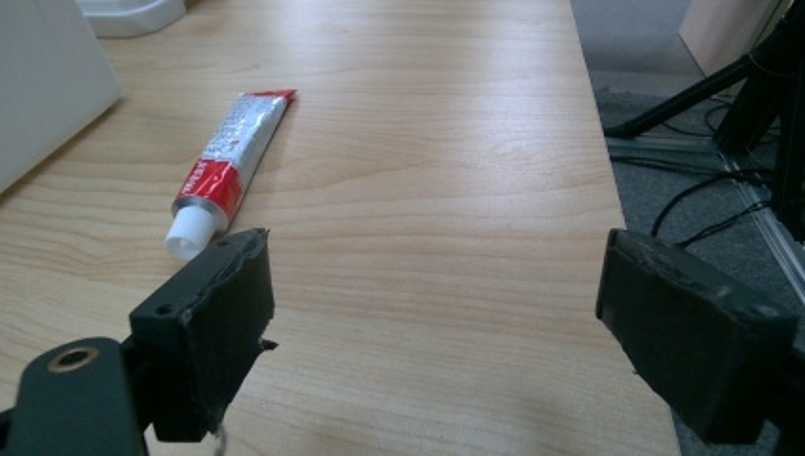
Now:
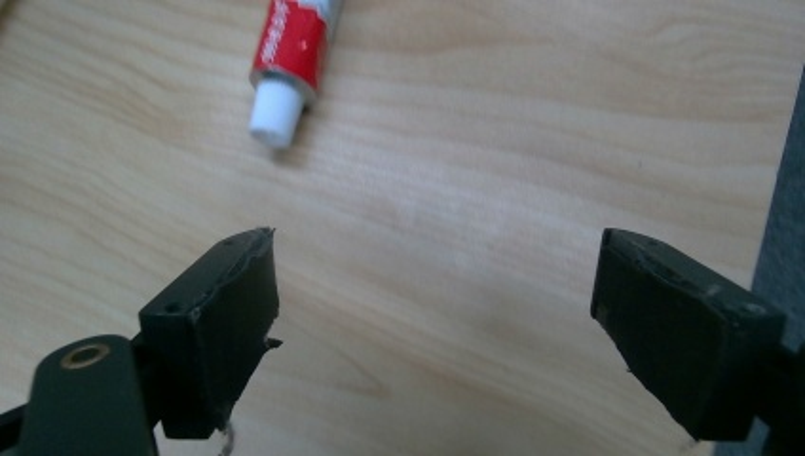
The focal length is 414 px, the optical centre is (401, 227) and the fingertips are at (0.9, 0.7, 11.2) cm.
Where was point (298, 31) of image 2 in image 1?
[213, 174]
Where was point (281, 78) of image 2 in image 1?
[197, 204]
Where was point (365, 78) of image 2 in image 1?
[273, 209]
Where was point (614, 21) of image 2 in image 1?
[462, 148]
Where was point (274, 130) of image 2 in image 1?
[186, 238]
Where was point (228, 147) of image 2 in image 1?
[150, 273]
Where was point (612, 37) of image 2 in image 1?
[463, 156]
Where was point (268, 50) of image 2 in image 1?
[187, 186]
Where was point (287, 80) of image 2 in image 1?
[202, 205]
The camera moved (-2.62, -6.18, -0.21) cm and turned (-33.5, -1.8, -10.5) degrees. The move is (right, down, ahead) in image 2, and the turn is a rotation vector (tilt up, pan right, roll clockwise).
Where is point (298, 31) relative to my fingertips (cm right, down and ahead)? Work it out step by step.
In image 1: (213, 174)
Lens distortion: small
Without the rotation = (213, 174) rotated by (33.5, 1.8, 10.5) degrees = (212, -176)
Parallax in y = -176 - 31 = -207 px
Pixels from centre = -176 - 227 = -403 px
Depth = (focal length * move down - pixels from centre * move ahead) / parallax = (414 * (-6.18) - (-403) * (-0.21)) / (-207) = (-2558.52 - 84.63) / (-207) = -2643.15 / (-207) = 12.8 cm
Right of the camera = (x - centre x) * depth / focal length = (298 - 401) * 12.8 / 414 = -3.2 cm
Down from the camera = (y - centre y) * depth / focal length = (31 - 227) * 12.8 / 414 = -6.1 cm
From the fingertips = (right, down, depth) - fingertips = (-3.2, -6.1, 12.8) - (0.9, 0.7, 11.2) = (-4.1, -6.8, 1.6) cm
Is that point where the fingertips would close? no
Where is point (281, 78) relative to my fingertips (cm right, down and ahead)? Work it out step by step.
In image 1: (197, 204)
Lens distortion: small
Without the rotation = (197, 204) rotated by (33.5, 1.8, 10.5) degrees = (195, -129)
Parallax in y = -129 - 78 = -207 px
Pixels from centre = -129 - 227 = -356 px
Depth = (focal length * move down - pixels from centre * move ahead) / parallax = (414 * (-6.18) - (-356) * (-0.21)) / (-207) = (-2558.52 - 74.76) / (-207) = -2633.28 / (-207) = 12.7 cm
Right of the camera = (x - centre x) * depth / focal length = (281 - 401) * 12.7 / 414 = -3.7 cm
Down from the camera = (y - centre y) * depth / focal length = (78 - 227) * 12.7 / 414 = -4.6 cm
From the fingertips = (right, down, depth) - fingertips = (-3.7, -4.6, 12.7) - (0.9, 0.7, 11.2) = (-4.6, -5.3, 1.5) cm
Is that point where the fingertips would close? no
